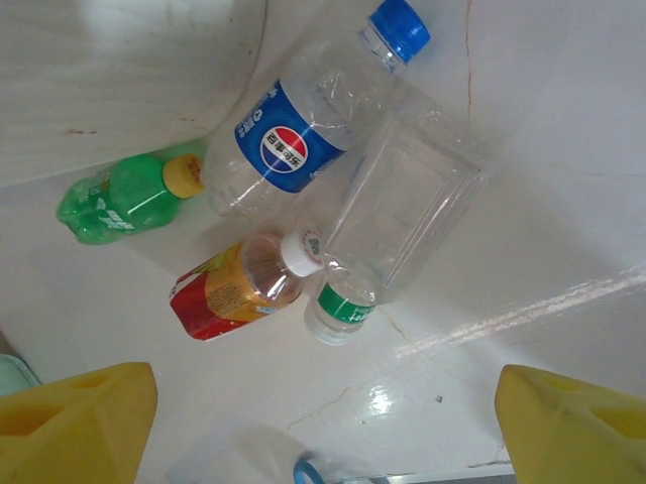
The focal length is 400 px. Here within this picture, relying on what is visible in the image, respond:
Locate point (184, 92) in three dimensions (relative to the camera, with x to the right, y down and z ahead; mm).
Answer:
(-80, -88, 231)

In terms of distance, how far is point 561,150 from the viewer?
20.2 cm

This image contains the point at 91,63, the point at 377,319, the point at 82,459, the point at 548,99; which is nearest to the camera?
the point at 82,459

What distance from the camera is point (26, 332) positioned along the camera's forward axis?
61.5 centimetres

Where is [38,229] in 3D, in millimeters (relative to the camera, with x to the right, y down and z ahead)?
(-355, -16, 494)

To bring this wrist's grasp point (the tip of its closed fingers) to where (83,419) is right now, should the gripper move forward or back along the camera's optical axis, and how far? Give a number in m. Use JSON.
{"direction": "back", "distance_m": 0.026}

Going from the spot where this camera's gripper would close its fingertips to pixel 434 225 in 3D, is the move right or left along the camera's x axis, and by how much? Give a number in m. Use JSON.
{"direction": "right", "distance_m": 0.052}

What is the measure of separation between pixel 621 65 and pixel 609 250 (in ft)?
0.297

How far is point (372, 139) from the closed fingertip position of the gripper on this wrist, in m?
0.130

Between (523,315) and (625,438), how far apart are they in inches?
7.55

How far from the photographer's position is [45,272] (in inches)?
20.49

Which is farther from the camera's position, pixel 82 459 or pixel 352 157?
pixel 352 157

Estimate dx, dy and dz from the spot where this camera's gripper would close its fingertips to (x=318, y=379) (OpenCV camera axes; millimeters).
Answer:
(-4, 84, 244)

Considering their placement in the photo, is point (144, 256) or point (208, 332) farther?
point (144, 256)

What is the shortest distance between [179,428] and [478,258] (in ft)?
1.373

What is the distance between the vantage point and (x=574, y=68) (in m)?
0.189

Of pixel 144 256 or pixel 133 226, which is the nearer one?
pixel 133 226

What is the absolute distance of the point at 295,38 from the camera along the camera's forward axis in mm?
253

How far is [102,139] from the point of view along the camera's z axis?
21.0 centimetres

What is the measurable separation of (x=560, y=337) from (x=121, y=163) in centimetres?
32.2

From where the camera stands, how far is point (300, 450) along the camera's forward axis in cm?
37.9

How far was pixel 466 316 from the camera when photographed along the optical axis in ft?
0.838

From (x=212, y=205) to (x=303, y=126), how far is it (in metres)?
0.080

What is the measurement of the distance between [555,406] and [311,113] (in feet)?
0.561

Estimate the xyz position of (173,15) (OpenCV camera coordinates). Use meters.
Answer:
(-0.073, -0.112, 0.193)

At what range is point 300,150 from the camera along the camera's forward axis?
8.53 inches

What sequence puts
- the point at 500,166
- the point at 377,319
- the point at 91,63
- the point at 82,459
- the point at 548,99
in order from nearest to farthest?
1. the point at 82,459
2. the point at 91,63
3. the point at 548,99
4. the point at 500,166
5. the point at 377,319
